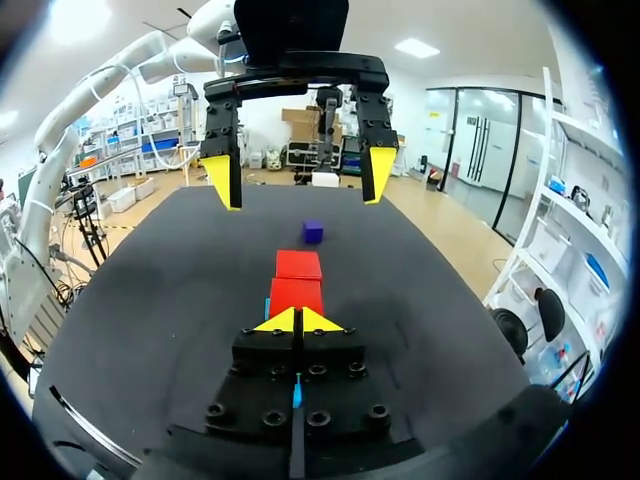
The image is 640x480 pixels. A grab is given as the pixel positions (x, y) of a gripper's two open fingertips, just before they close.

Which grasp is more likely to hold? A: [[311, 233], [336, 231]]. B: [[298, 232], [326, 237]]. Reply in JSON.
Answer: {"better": "B", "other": "finger_hits_object"}

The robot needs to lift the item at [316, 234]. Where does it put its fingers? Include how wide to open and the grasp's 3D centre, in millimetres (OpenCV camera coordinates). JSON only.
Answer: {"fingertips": [[299, 235], [324, 235]], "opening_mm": 47, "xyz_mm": [10, 2, 392]}

